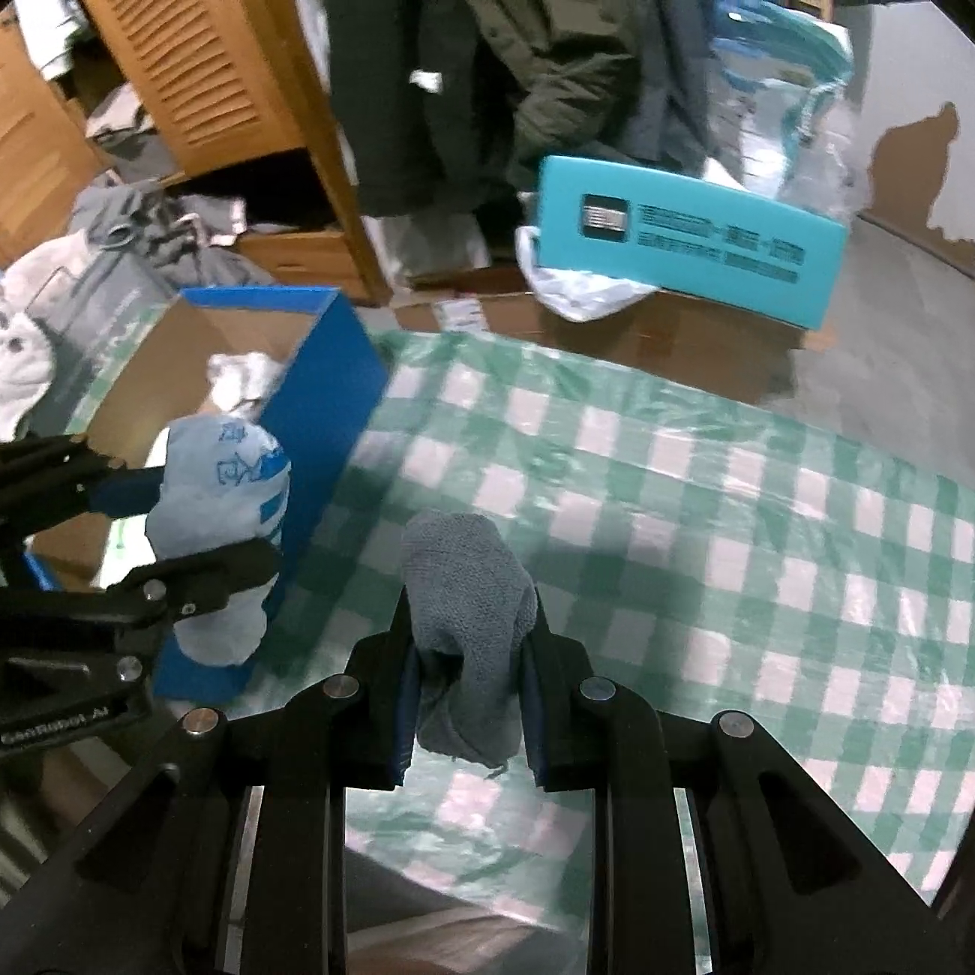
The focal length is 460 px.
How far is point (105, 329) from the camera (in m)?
0.537
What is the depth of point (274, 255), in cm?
89.3
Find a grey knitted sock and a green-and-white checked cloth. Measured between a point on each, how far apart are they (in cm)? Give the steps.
Grey knitted sock: pixel (474, 604), depth ≈ 9.5 cm
Green-and-white checked cloth: pixel (728, 553), depth ≈ 28.7 cm
Gap across the image ≈ 18.2 cm
Depth gap = 28.7 - 9.5 = 19.2 cm
Straight-line distance = √(gap across the image² + depth gap²) = √(18.2² + 19.2²) = 26.5 cm
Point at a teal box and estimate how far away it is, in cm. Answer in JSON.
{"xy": [658, 228], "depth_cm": 40.4}
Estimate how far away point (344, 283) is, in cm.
90.5
